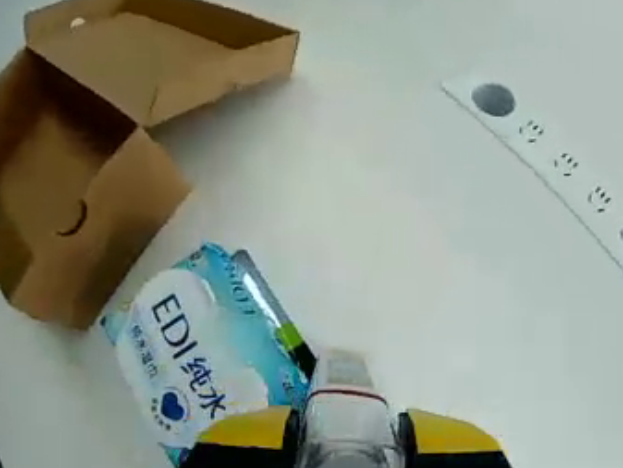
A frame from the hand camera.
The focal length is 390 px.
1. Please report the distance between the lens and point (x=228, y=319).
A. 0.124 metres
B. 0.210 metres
B
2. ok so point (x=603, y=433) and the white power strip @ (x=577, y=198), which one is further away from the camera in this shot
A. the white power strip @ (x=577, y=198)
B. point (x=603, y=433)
A
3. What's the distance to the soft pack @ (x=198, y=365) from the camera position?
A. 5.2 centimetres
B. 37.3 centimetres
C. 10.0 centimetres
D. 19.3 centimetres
D
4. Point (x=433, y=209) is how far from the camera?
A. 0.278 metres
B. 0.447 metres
A
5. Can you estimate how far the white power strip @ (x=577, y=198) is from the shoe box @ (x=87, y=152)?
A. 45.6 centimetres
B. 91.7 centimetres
A
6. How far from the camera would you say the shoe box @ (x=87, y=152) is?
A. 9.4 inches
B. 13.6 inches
B
